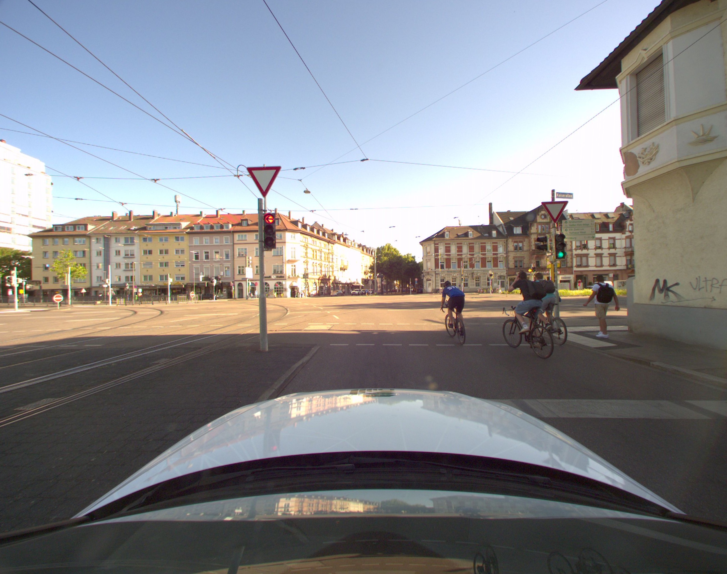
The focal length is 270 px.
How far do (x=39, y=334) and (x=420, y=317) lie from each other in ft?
47.6

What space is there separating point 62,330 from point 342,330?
1109cm

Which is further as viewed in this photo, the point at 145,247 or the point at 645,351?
the point at 145,247

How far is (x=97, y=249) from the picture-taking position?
58.7 meters

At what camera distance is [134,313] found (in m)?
18.9

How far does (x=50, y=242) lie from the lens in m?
58.9

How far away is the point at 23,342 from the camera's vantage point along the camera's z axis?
26.4 ft

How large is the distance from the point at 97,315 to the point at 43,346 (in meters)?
14.8

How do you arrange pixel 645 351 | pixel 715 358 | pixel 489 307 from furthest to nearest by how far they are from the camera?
1. pixel 489 307
2. pixel 645 351
3. pixel 715 358

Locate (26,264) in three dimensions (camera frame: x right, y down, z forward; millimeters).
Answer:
(-79827, -4888, 63417)

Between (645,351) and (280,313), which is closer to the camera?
(645,351)

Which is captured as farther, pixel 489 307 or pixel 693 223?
pixel 489 307

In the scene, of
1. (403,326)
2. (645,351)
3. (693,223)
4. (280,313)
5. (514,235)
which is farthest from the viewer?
(514,235)

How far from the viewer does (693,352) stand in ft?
17.9

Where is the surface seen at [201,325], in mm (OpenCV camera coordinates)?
(-6818, 1606, 11089)

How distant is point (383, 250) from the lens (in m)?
68.8

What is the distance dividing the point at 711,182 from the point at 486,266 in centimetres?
5442

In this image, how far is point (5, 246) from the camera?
72.9m

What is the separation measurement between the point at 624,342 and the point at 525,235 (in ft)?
191

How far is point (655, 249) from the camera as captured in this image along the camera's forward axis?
275 inches

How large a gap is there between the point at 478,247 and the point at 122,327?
2281 inches

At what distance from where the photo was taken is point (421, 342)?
7.30 meters

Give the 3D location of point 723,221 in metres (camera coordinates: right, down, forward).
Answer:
(7.33, -1.31, 5.63)
